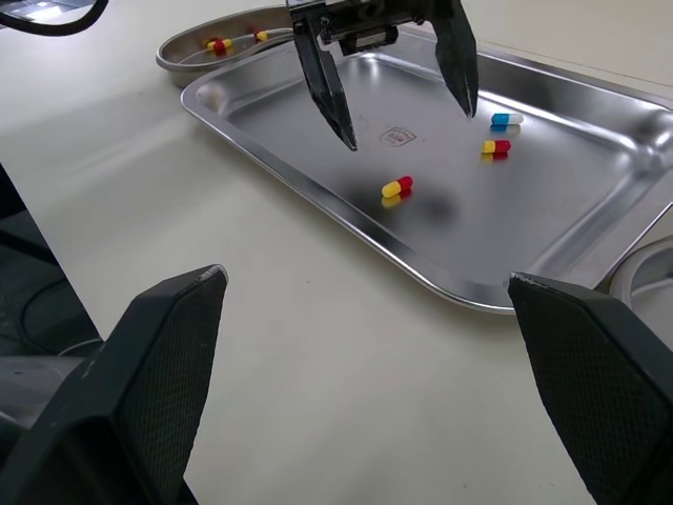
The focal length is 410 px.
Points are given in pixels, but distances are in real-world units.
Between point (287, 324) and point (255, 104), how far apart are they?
0.723 ft

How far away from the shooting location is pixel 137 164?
0.967ft

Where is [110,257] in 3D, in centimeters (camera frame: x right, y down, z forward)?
(-12.7, 0.1, 22.9)

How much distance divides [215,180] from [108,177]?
0.271 feet

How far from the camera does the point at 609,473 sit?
67 mm

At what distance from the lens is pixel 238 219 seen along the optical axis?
23.9 cm

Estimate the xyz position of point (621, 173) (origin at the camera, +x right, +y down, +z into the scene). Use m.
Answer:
(0.162, -0.047, 0.233)

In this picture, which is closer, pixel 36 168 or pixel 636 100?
pixel 636 100

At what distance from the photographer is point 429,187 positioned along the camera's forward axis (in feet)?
0.79

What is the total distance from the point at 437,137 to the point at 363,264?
0.409 ft

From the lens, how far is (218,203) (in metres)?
0.25

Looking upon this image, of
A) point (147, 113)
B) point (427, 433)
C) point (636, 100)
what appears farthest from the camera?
point (147, 113)

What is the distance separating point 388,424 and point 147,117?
1.054 ft

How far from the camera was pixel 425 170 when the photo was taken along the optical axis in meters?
0.25

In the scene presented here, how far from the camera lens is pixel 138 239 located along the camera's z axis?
0.779ft

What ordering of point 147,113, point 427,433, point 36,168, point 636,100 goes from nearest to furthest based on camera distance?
1. point 427,433
2. point 636,100
3. point 36,168
4. point 147,113

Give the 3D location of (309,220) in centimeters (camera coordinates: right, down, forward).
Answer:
(-1.6, -1.9, 23.1)

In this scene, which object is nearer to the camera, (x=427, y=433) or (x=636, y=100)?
(x=427, y=433)

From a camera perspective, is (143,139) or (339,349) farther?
(143,139)

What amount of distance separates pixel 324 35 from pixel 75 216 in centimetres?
19.0

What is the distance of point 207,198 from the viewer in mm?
258

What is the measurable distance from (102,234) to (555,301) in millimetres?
246

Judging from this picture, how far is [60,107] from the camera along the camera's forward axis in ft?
1.23
